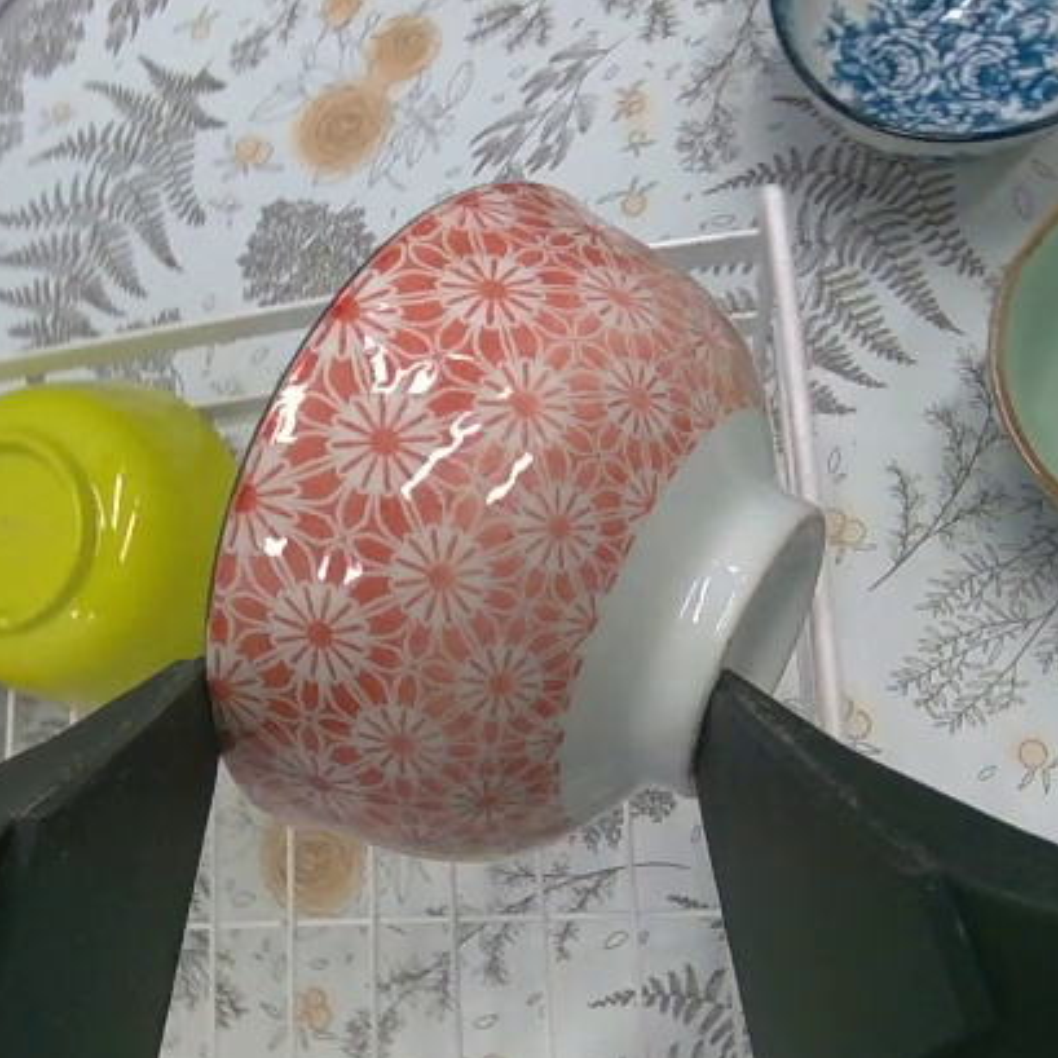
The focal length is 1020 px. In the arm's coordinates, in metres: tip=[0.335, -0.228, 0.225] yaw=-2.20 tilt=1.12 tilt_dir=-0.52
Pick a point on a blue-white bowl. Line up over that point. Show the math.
Blue-white bowl: at (945, 45)
Spot straight below the gripper: (454, 688)
Offset right in the image: about 0.128 m
Offset up in the image: about 0.239 m
Image right, in the arm's axes = (cos(yaw), sin(yaw)) = (cos(-2.20), sin(-2.20)) = (-0.589, -0.808)
Image up, in the arm's axes = (-sin(yaw), cos(yaw)) = (0.808, -0.589)
Move = offset right * image right + offset up * image up = 0.128 * (-0.589, -0.808) + 0.239 * (0.808, -0.589) = (0.118, -0.244) m
Target = tip + move = (0.335, -0.228) + (0.118, -0.244) = (0.453, -0.472) m
Distance to move = sqrt(0.118^2 + (-0.244)^2) = 0.271 m
Lined up to begin with (within 0.02 m)? 0.271 >= 0.02, so no
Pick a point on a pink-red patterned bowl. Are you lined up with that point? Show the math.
Pink-red patterned bowl: at (510, 529)
Spot straight below the gripper: (454, 688)
Offset right in the image: about 0.014 m
Offset up in the image: about 0.015 m
Image right, in the arm's axes = (cos(yaw), sin(yaw)) = (cos(-2.20), sin(-2.20)) = (-0.589, -0.808)
Image up, in the arm's axes = (-sin(yaw), cos(yaw)) = (0.808, -0.589)
Move = offset right * image right + offset up * image up = 0.014 * (-0.589, -0.808) + 0.015 * (0.808, -0.589) = (0.004, -0.020) m
Target = tip + move = (0.335, -0.228) + (0.004, -0.020) = (0.339, -0.248) m
Distance to move = sqrt(0.004^2 + (-0.020)^2) = 0.02040 m
Lined up (within 0.02 m)? 0.02040 >= 0.02, so no
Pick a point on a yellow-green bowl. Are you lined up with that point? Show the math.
Yellow-green bowl: at (65, 516)
Spot straight below the gripper: (454, 688)
Offset right in the image: about -0.142 m
Offset up in the image: about 0.064 m
Image right, in the arm's axes = (cos(yaw), sin(yaw)) = (cos(-2.20), sin(-2.20)) = (-0.589, -0.808)
Image up, in the arm's axes = (-sin(yaw), cos(yaw)) = (0.808, -0.589)
Move = offset right * image right + offset up * image up = -0.142 * (-0.589, -0.808) + 0.064 * (0.808, -0.589) = (0.135, 0.077) m
Target = tip + move = (0.335, -0.228) + (0.135, 0.077) = (0.470, -0.151) m
Distance to move = sqrt(0.135^2 + 0.077^2) = 0.155 m
Lined up (within 0.02 m)? 0.155 >= 0.02, so no
